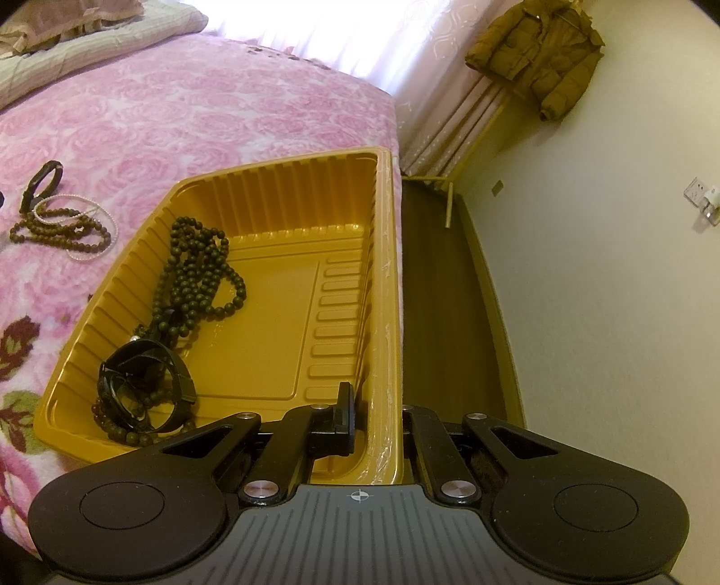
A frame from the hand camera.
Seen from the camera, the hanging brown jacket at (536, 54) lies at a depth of 1.110 meters.
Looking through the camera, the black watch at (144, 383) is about 0.178 meters away.
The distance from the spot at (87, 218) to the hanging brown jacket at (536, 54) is 1.840 meters.
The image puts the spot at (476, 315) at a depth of 1.466 meters.
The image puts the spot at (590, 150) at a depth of 1.067 meters.
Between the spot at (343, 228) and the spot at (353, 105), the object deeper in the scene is the spot at (353, 105).
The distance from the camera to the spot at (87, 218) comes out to 0.249 meters.
